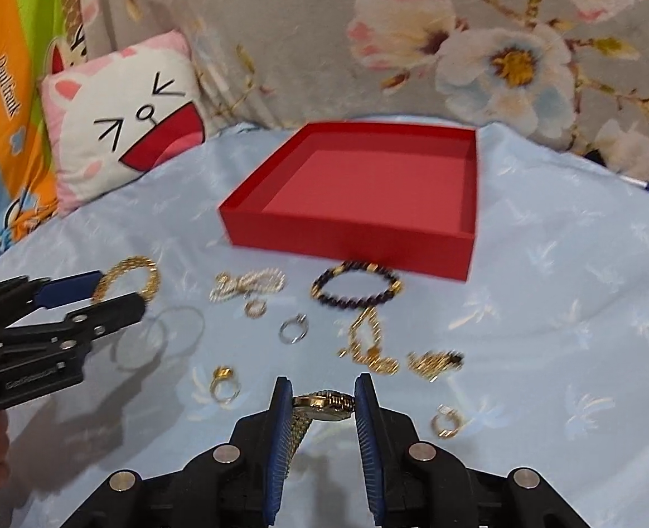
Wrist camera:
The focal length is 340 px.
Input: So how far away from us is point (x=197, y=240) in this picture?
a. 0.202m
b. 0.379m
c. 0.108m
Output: b. 0.379m
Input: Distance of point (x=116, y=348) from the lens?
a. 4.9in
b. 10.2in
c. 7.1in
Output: b. 10.2in
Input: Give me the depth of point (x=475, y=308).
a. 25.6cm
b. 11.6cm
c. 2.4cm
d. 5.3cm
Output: a. 25.6cm
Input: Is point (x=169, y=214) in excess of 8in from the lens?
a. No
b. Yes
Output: b. Yes
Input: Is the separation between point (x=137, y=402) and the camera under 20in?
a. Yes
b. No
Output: a. Yes
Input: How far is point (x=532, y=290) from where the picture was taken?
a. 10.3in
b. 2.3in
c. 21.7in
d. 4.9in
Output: a. 10.3in
